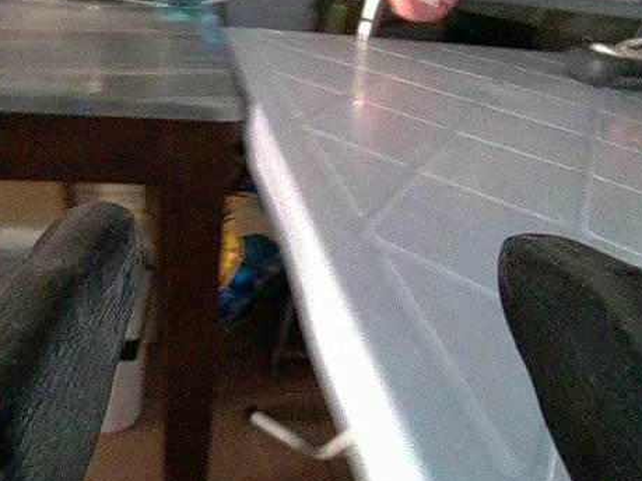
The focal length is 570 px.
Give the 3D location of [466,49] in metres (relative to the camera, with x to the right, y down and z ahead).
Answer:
(0.209, -0.275, 0.813)

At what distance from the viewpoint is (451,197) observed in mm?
374

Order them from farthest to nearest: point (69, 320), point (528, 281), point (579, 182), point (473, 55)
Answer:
point (473, 55) > point (579, 182) > point (528, 281) > point (69, 320)

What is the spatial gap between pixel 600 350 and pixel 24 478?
0.07 m

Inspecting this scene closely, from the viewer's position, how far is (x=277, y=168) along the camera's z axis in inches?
15.72

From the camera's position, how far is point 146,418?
3.441ft

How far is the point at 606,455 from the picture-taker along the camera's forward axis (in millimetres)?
75

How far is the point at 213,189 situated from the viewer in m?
0.55

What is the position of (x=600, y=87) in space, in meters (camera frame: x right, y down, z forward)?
(0.352, -0.194, 0.723)

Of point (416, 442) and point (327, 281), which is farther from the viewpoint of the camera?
point (327, 281)

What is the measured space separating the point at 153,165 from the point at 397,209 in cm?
27.0

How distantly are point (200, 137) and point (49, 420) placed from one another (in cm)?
46.2

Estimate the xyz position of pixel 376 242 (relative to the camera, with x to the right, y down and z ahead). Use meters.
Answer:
(0.030, 0.001, 0.312)

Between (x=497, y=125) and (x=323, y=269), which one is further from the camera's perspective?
(x=497, y=125)

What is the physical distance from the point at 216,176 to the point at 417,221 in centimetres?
25.8

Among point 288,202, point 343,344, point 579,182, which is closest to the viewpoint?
point 343,344

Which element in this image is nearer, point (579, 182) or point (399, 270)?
point (399, 270)

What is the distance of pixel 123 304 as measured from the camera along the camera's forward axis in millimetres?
92

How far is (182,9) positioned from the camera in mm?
727

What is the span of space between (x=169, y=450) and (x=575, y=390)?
0.76 metres

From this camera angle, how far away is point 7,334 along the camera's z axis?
63 millimetres

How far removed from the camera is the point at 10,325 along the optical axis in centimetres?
6.4

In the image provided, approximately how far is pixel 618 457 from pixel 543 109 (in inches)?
22.88
